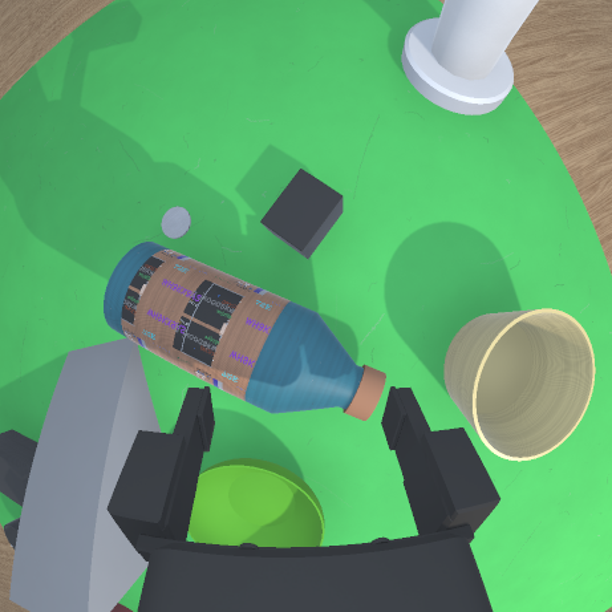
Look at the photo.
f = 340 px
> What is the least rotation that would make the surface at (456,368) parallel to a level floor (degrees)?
86°
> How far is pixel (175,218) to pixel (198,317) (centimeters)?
10 cm
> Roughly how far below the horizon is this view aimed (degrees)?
84°
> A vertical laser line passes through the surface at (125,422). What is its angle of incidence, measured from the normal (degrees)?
90°
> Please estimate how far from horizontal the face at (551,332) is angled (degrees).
86°
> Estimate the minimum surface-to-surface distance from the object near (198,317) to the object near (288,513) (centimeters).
4 cm
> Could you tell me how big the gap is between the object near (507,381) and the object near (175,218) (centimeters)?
20 cm
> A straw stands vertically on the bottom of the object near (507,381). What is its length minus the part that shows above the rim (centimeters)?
6 cm
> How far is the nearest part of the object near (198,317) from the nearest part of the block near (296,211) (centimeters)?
3 cm
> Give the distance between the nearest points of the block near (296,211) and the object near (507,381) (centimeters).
11 cm
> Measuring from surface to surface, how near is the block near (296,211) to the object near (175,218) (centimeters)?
6 cm
